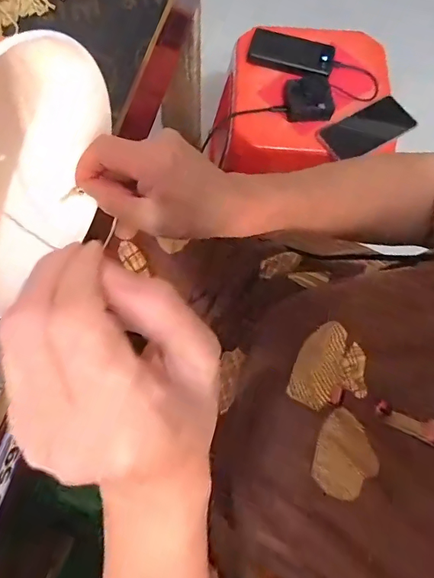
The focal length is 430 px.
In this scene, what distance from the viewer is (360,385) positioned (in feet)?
0.962

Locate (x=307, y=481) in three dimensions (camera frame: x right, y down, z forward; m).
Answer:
(0.047, 0.093, 0.274)

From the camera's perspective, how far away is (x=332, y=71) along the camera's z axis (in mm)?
731

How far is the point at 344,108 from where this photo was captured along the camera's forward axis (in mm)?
723

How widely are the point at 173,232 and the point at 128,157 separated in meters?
0.060

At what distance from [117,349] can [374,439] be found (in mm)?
166

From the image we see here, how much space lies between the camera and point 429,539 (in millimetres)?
218

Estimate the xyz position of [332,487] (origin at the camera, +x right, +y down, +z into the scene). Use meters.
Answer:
(0.057, 0.091, 0.262)

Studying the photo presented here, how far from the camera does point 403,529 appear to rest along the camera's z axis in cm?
22.7

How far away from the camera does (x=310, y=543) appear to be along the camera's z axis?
254 mm

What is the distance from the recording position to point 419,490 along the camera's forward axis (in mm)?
230

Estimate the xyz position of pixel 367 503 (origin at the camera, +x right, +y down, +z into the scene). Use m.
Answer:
(0.069, 0.091, 0.245)

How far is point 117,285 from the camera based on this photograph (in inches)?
6.68

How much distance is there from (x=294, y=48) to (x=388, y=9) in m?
1.140

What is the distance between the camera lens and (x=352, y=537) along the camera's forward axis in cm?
24.1
